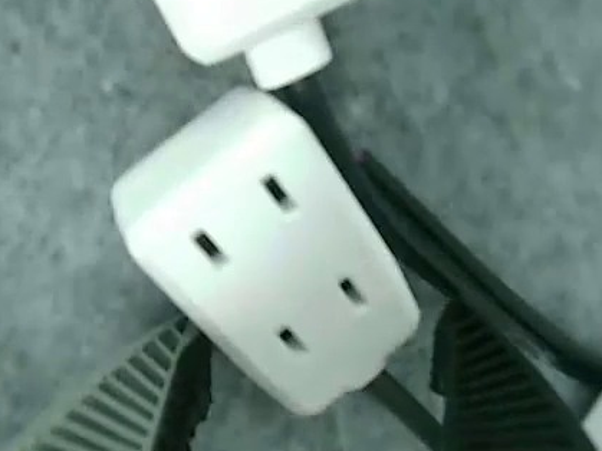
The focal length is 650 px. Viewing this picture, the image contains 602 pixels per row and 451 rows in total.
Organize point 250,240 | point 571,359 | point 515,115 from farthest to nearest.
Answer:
point 571,359
point 515,115
point 250,240

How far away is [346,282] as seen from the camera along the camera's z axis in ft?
0.34

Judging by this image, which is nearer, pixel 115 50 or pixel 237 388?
pixel 115 50

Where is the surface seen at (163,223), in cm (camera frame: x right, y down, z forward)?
(-1.9, 0.0, 8.8)

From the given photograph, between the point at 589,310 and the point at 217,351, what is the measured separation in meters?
0.08

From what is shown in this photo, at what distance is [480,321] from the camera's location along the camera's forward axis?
10.7 cm

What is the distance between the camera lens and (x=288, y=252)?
0.314ft

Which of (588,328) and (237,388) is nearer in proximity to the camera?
(237,388)

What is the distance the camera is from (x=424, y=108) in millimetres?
117

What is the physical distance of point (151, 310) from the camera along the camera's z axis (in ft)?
0.37

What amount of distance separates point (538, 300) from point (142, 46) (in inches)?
3.79

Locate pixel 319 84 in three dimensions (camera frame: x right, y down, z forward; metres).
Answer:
(0.003, -0.024, 0.107)

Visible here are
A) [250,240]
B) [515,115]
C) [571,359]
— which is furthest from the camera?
[571,359]

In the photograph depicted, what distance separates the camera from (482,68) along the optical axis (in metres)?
0.12

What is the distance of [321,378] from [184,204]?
3.9 centimetres

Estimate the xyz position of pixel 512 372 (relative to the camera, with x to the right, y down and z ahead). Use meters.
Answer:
(0.031, 0.021, 0.097)

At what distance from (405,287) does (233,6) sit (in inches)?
2.10

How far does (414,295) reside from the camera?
0.13 meters

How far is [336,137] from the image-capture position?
10.9 cm

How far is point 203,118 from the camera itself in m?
0.10

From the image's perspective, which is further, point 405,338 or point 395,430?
point 395,430

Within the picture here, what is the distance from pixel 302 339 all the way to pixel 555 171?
6.5 centimetres
